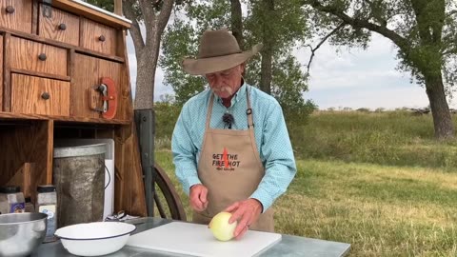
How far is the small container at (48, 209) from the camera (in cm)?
154.3
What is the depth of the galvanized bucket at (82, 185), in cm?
171.7
